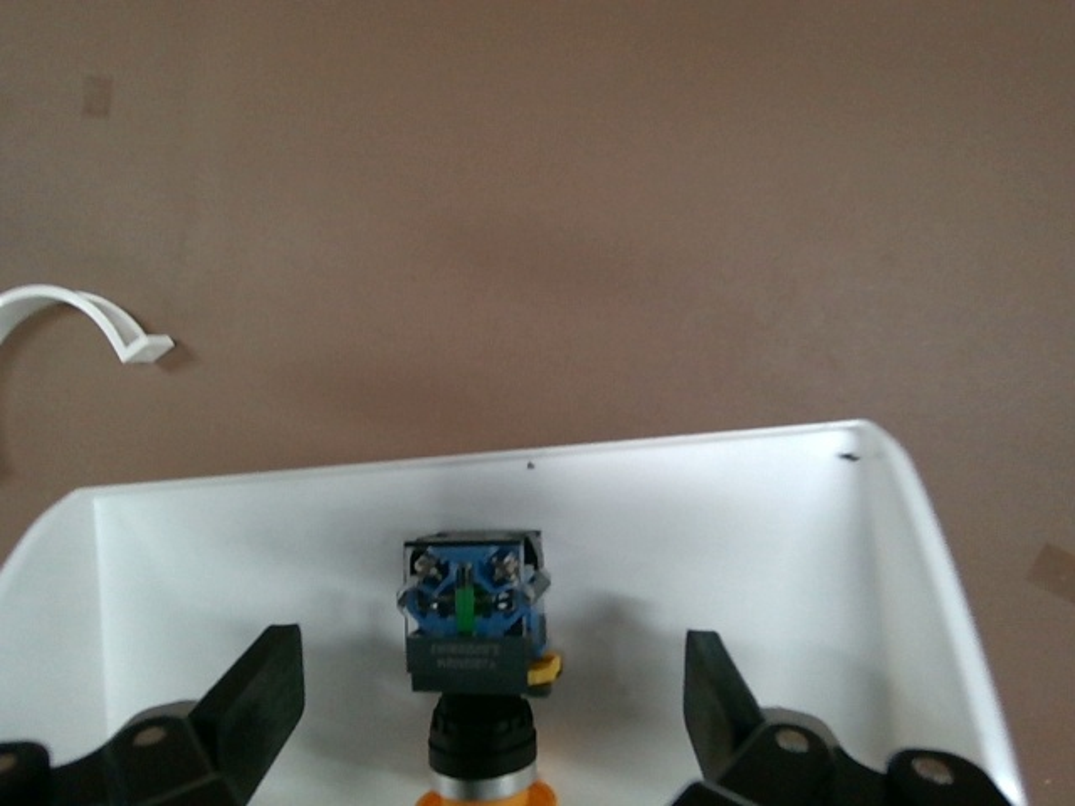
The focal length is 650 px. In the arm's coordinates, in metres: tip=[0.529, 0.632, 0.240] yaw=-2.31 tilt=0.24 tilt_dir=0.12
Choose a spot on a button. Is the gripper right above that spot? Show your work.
Button: at (476, 648)
Going straight down, the gripper lands at: (504, 634)
Offset right in the image ≈ -0.007 m
Offset up in the image ≈ -0.004 m
Image right, in the arm's axes = (cos(yaw), sin(yaw)) = (cos(-2.31), sin(-2.31)) = (-0.674, -0.739)
Image up, in the arm's axes = (-sin(yaw), cos(yaw)) = (0.739, -0.674)
Move = offset right × image right + offset up × image up = -0.007 × (-0.674, -0.739) + (-0.004) × (0.739, -0.674) = (0.002, 0.008) m
New position = tip + move = (0.529, 0.632) + (0.002, 0.008) = (0.531, 0.640) m
Distance to move = √(0.002² + 0.008²) = 0.008 m
Lined up (within 0.02 m)? 0.008 < 0.02, so yes
